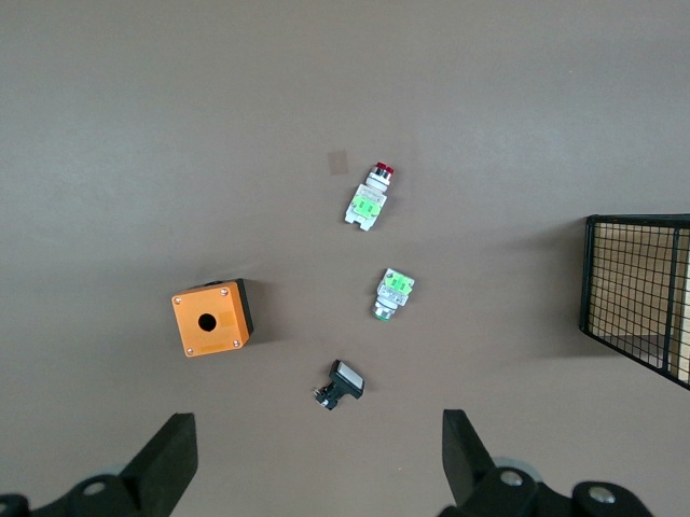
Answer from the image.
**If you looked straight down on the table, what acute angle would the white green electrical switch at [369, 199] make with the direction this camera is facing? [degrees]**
24

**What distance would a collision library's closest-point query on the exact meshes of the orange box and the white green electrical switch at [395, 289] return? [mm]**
154

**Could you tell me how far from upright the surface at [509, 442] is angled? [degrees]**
90

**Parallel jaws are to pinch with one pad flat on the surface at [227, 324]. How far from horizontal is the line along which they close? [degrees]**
89

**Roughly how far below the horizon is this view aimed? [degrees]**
82

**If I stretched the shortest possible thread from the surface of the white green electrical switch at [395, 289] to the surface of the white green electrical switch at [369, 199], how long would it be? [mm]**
56

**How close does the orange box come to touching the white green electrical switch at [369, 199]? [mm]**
152

